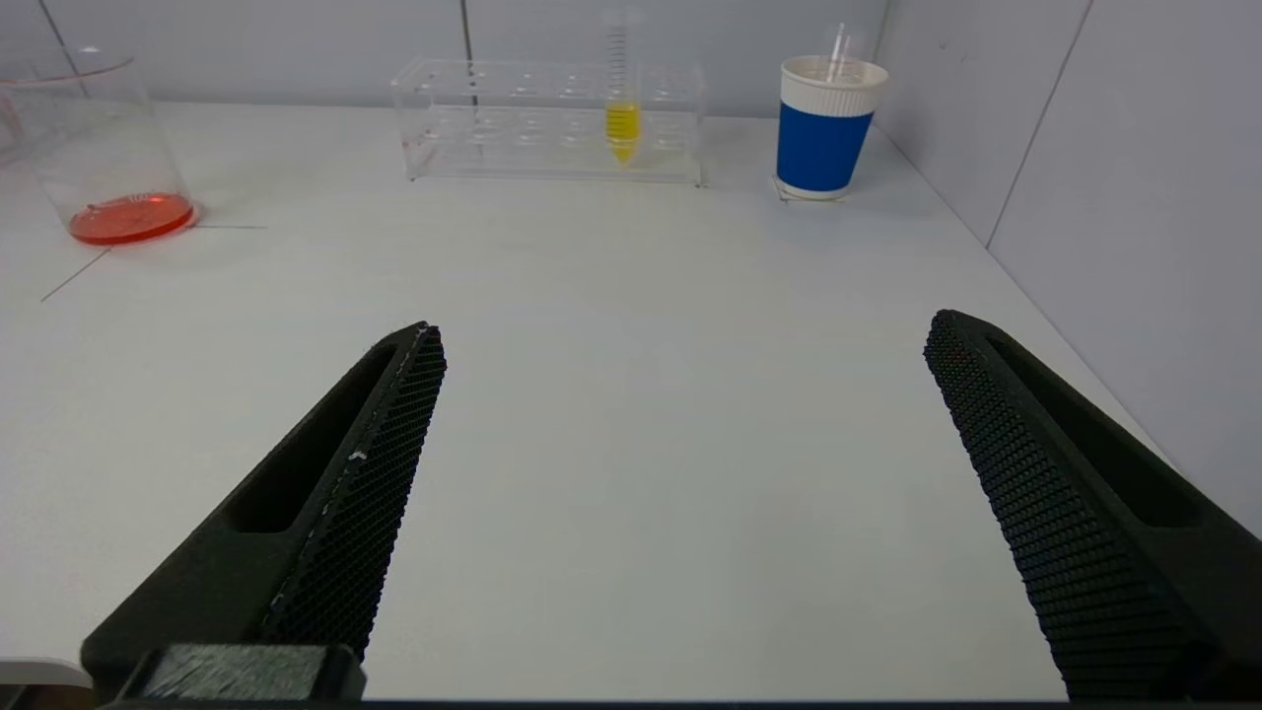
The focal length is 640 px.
Tell me how long the blue paper cup at [825, 106] is, end to end. Around 89 millimetres long.
Jaw opening for the blue paper cup at [825, 106]? Around 62 millimetres, I'd say.
the depth at the blue paper cup at [825, 106]? It's 452 millimetres away.
